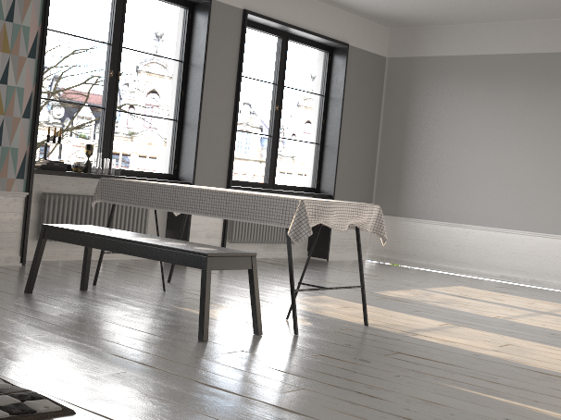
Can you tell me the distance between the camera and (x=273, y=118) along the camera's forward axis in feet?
30.3

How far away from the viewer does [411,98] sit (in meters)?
10.2

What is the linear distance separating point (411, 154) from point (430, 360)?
6086 mm

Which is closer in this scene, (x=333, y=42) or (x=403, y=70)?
(x=333, y=42)

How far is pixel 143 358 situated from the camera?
3797 mm

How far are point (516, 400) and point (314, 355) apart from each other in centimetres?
105

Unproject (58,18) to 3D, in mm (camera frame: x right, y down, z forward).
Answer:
(-11339, -9843, 42156)

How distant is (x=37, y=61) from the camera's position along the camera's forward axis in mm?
6710

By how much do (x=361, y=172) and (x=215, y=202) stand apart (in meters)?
5.35

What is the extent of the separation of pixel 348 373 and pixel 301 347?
1.84ft

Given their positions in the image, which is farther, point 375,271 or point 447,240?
point 447,240

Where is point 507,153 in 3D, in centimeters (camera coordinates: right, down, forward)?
(262, -66, 934)

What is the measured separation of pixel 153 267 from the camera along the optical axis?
7.43 m

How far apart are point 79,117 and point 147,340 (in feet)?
135

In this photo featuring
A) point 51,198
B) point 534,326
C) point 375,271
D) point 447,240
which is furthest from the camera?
point 447,240

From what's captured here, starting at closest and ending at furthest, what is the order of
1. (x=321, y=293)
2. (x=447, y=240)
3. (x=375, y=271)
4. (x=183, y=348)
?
(x=183, y=348)
(x=321, y=293)
(x=375, y=271)
(x=447, y=240)

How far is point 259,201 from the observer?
489 cm

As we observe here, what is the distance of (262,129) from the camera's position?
5451cm

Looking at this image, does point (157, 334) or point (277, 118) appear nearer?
point (157, 334)

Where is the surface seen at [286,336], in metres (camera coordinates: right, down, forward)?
(0.04, 0.72, 4.66)

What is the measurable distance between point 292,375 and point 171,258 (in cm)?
113

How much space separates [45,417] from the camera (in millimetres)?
2775

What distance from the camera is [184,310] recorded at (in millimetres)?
5247
